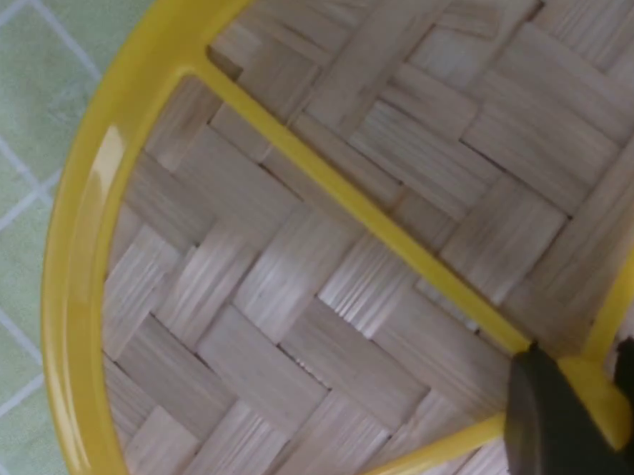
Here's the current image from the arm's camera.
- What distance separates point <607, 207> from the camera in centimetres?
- I'd say 12.4 cm.
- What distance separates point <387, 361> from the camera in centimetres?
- I'd say 15.3 cm.
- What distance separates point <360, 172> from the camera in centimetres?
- I'd say 14.9 cm.
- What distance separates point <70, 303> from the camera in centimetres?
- I'd say 15.9 cm.
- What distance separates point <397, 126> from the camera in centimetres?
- I'd say 14.6 cm.
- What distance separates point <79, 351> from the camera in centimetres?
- I'd say 16.0 cm.
